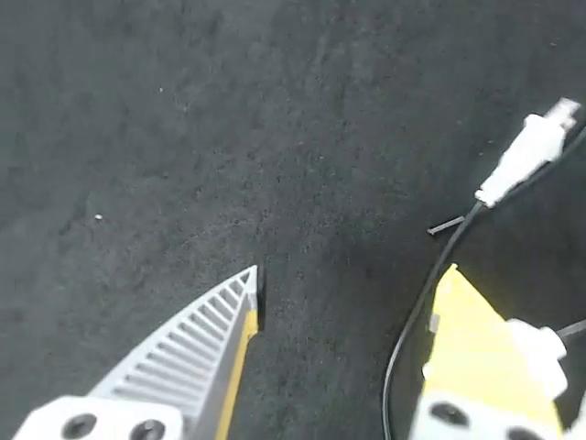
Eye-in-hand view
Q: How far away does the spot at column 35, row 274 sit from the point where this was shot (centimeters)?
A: 18.6 centimeters
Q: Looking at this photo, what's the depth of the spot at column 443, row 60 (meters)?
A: 0.185 meters
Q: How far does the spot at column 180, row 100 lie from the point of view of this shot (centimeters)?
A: 18.5 centimeters
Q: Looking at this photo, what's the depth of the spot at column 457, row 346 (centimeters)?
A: 9.3 centimeters
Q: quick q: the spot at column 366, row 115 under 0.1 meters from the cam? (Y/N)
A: N
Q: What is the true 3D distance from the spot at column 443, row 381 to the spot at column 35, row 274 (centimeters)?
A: 17.5 centimeters
